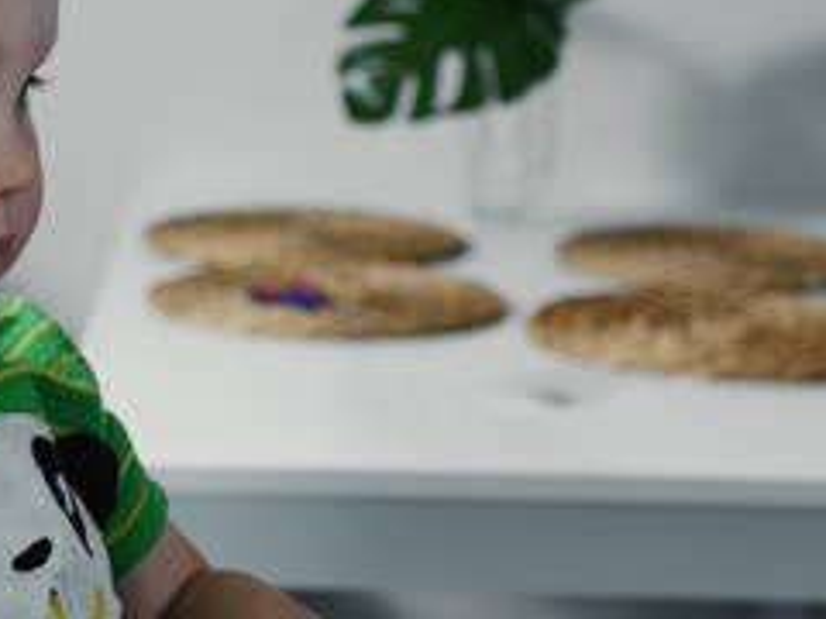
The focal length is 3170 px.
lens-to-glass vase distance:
11 ft
